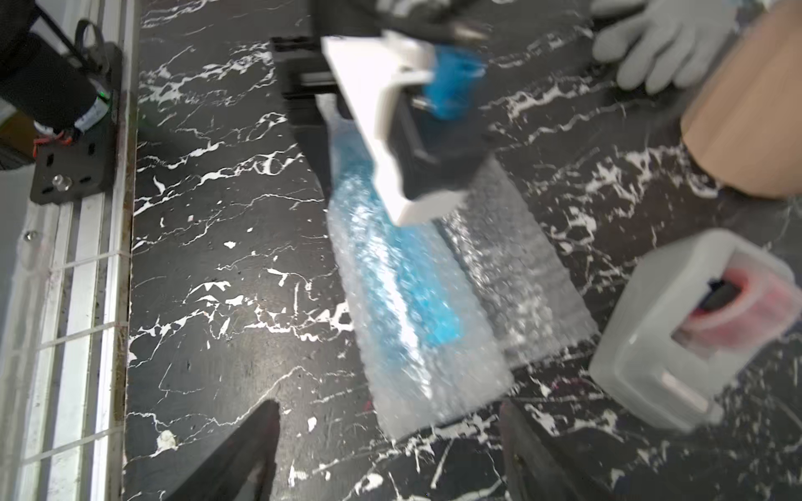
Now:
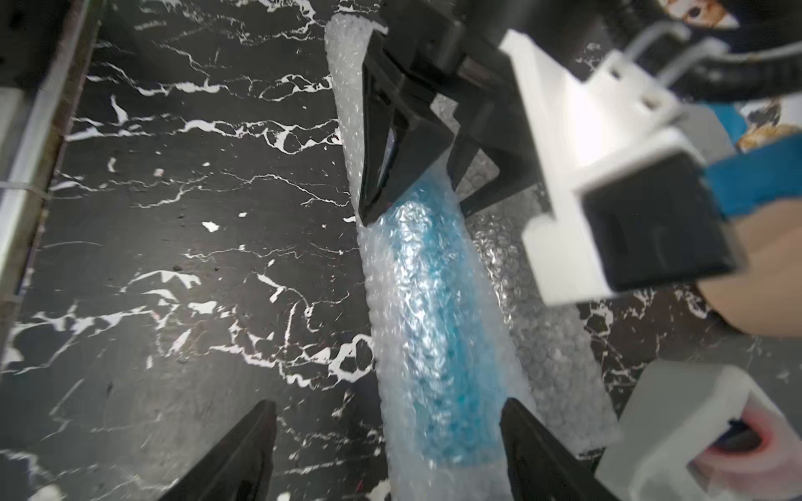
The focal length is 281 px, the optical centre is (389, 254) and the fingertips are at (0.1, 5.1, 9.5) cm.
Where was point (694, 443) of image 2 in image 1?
[674, 313]
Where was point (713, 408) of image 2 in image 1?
[690, 275]
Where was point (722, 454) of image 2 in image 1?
[704, 315]
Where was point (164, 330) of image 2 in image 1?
[213, 322]
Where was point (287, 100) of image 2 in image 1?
[266, 135]
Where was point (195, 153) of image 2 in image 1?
[211, 196]
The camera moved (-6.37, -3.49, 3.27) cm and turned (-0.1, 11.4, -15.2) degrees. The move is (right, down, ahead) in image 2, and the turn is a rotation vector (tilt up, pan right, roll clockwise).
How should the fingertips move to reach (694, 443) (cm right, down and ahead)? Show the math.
Same point in image 1: (674, 313)
Lens distortion: small
Corrected for the turn = (674, 313) rotated by (0.1, -11.4, 15.2) degrees = (559, 359)
Shift in x = 559 - 694 = -135 px
Pixels from centre = 559 - 389 = 170 px
Depth = (focal length * move right - pixels from centre * move ahead) / shift = (281 * (-6.37) - 170 * 3.27) / (-135) = (-1789.97 - 555.9) / (-135) = -2345.87 / (-135) = 17.4 cm
Right of the camera ≈ 19.0 cm
Down from the camera ≈ 10.9 cm
Offset = (right, down, depth) - fingertips = (19.0, 10.9, 17.4) - (0.1, 5.1, 9.5) = (18.9, 5.8, 7.9) cm
Would closing now pinch that exact spot? no
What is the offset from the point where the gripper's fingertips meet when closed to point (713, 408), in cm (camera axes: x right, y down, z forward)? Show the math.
Same point in image 1: (690, 275)
Lens distortion: small
Corrected for the turn = (690, 275) rotated by (0.1, -11.4, 15.2) degrees = (578, 330)
Shift in x = 578 - 713 = -135 px
Pixels from centre = 578 - 389 = 189 px
Depth = (focal length * move right - pixels from centre * move ahead) / shift = (281 * (-6.37) - 189 * 3.27) / (-135) = (-1789.97 - 618.03) / (-135) = -2408 / (-135) = 17.8 cm
Right of the camera ≈ 20.6 cm
Down from the camera ≈ 9.0 cm
Offset = (right, down, depth) - fingertips = (20.6, 9.0, 17.8) - (0.1, 5.1, 9.5) = (20.5, 3.9, 8.3) cm
Would closing now pinch that exact spot? no
